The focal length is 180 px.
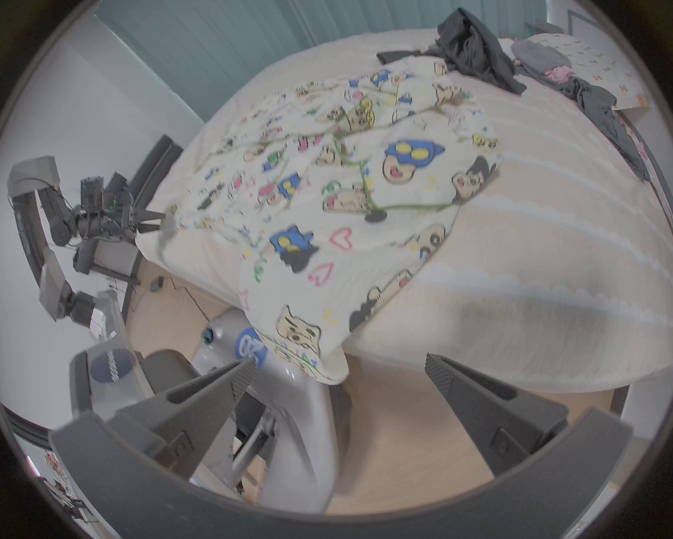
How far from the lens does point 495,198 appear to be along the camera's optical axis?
12.7 cm

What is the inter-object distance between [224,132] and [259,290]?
23.89 inches

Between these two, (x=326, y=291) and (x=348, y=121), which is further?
(x=348, y=121)

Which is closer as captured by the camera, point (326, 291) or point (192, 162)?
point (326, 291)

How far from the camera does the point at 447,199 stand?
128mm

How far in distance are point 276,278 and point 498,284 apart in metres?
0.18

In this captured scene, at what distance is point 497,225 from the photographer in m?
0.12

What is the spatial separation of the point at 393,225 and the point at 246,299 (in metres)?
0.15

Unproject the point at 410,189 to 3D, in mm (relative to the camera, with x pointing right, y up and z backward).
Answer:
(62, 67, -137)

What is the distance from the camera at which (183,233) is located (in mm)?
302

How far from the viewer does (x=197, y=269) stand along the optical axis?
0.26 metres

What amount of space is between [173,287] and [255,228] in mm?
1230

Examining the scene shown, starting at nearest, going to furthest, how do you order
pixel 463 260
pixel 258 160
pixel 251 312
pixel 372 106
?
1. pixel 463 260
2. pixel 251 312
3. pixel 372 106
4. pixel 258 160

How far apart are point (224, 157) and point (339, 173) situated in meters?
0.33

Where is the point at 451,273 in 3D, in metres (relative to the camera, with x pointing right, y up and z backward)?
(0.088, -0.002, -0.124)

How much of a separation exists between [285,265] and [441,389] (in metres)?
0.15

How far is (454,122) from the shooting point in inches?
6.45

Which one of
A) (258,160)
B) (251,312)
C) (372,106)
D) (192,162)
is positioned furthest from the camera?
(192,162)

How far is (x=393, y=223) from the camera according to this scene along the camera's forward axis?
0.14 m

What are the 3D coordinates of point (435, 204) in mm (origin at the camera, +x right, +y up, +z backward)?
(79, 53, -130)

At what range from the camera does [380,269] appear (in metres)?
0.13

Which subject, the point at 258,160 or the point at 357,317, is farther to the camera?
the point at 258,160

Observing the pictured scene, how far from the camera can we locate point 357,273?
135mm
